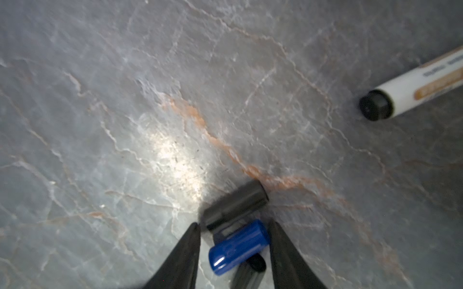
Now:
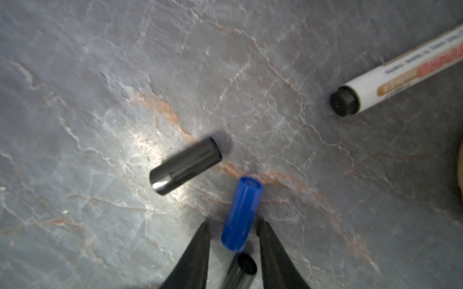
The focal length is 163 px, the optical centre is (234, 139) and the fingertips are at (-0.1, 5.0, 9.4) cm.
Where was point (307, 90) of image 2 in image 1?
[335, 94]
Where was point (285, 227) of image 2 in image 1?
[309, 233]
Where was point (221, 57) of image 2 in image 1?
[247, 63]
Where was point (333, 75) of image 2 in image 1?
[363, 78]
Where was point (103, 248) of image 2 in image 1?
[134, 242]
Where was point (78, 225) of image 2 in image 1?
[113, 219]
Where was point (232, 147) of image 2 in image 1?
[256, 150]
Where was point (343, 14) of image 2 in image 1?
[375, 15]
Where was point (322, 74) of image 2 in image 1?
[351, 77]
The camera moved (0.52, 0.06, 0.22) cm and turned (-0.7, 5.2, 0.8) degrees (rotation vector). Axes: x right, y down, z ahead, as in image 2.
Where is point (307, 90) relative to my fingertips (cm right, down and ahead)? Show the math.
Match in image 1: (335, 94)
Lens distortion: small
With the camera's turn undone = (335, 94) rotated by (0.7, -5.2, -0.8) degrees = (315, 93)
Disparity in x = 315 − 307 = 8 px, too small to triangulate
Depth ≈ 8.2 cm
Right of the camera ≈ 3.7 cm
Down from the camera ≈ -2.3 cm
From the fingertips = (right, down, depth) − fingertips = (3.7, -2.3, 8.2) − (-0.1, 5.0, 9.4) = (3.8, -7.3, -1.2) cm
Between the fingers? no
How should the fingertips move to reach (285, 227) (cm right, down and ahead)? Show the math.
Match in image 1: (309, 233)
Lens distortion: small
With the camera's turn undone = (309, 233) rotated by (0.7, -5.2, -0.8) degrees = (293, 226)
Disparity in x = 293 − 285 = 8 px, too small to triangulate
Depth ≈ 9.7 cm
Right of the camera ≈ 3.1 cm
Down from the camera ≈ 5.0 cm
From the fingertips = (right, down, depth) − fingertips = (3.1, 5.0, 9.7) − (-0.1, 5.0, 9.4) = (3.2, 0.0, 0.3) cm
Between the fingers? maybe
